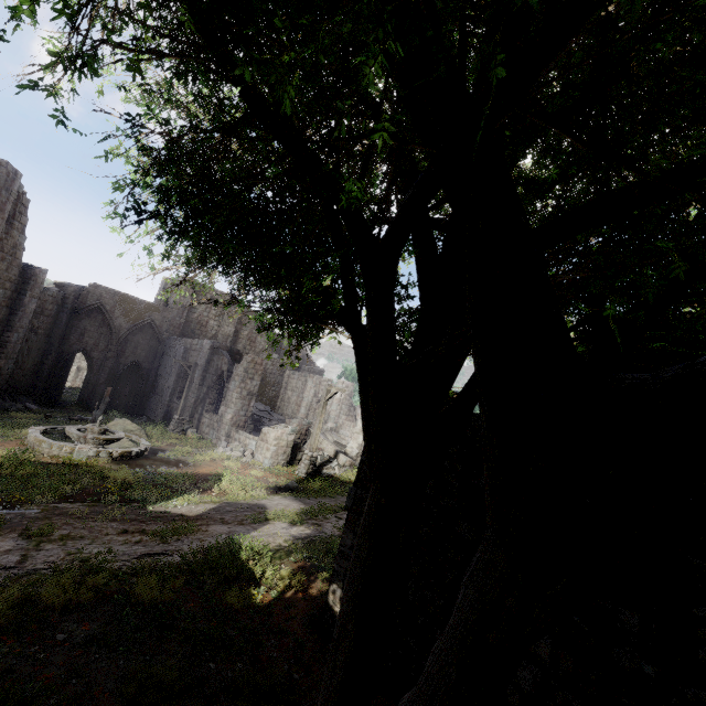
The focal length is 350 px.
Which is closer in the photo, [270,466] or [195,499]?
[195,499]

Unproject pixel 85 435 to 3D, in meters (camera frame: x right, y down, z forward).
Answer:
(-10.48, 3.22, 13.83)

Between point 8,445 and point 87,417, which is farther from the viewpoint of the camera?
point 87,417

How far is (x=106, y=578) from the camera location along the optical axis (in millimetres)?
6480

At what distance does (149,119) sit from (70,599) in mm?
7272

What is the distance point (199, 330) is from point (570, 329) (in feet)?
118

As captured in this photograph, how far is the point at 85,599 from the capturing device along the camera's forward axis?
19.6ft

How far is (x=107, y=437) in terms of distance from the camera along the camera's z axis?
14219mm

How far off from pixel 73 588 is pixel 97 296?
2831 centimetres

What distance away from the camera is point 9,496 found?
895 centimetres

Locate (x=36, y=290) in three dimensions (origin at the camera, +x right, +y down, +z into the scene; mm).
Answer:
(-20033, -3951, 22375)

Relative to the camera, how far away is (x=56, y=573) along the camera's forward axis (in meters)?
6.31

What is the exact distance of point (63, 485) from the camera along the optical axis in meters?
10.2

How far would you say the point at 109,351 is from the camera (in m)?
29.2

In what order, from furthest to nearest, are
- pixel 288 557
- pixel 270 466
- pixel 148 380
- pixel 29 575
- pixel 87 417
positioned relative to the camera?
pixel 148 380, pixel 87 417, pixel 270 466, pixel 288 557, pixel 29 575

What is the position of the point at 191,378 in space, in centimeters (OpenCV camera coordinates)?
(-1044, 167, 2280)

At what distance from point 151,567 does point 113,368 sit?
2761 cm

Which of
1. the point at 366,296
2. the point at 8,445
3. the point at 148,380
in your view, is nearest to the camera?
the point at 366,296

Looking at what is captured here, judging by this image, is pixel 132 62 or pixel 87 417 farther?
pixel 87 417

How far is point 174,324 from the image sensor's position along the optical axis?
3294cm

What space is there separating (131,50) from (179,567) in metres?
8.78

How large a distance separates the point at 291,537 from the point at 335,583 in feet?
12.4

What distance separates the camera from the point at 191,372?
2280 cm
